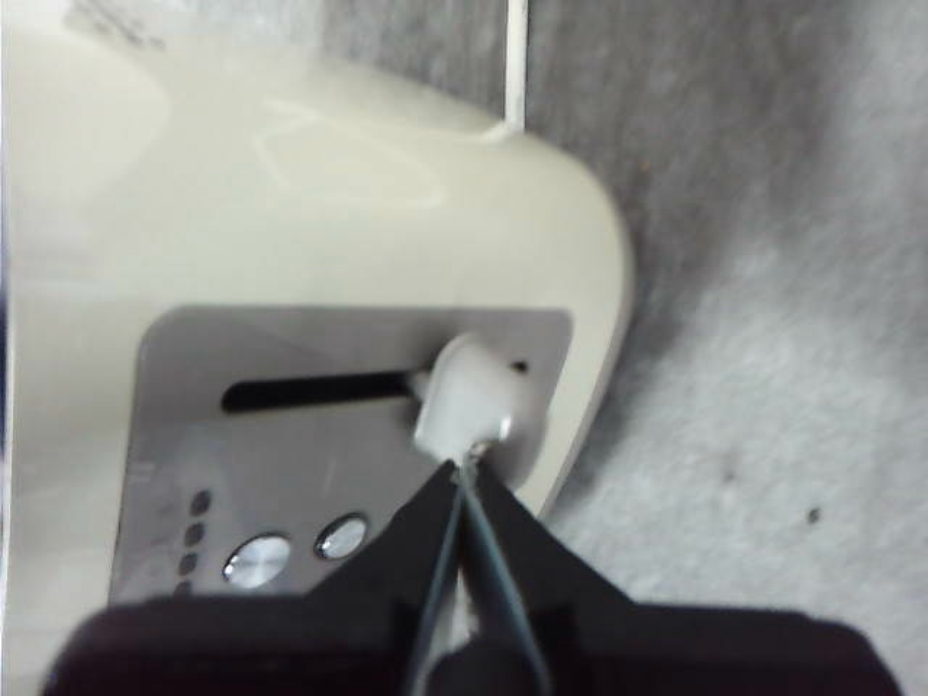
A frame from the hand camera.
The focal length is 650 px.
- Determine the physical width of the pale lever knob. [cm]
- 2.7 cm
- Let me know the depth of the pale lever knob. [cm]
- 13.5 cm
